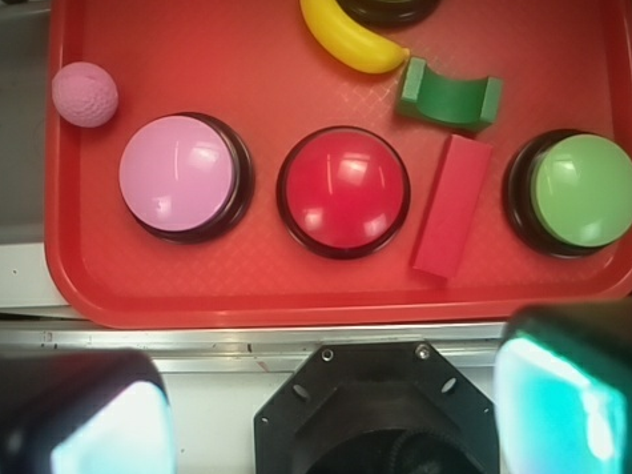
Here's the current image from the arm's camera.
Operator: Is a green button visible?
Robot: yes
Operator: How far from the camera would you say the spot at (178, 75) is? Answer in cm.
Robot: around 29.6 cm
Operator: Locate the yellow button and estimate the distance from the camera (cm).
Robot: This photo doesn't show any yellow button.
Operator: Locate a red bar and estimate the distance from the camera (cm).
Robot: (453, 203), 28.1 cm
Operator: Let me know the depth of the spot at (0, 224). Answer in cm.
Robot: around 31.1 cm
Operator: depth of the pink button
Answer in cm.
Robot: around 26.0 cm
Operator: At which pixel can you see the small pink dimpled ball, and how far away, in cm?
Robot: (84, 95), 27.1 cm
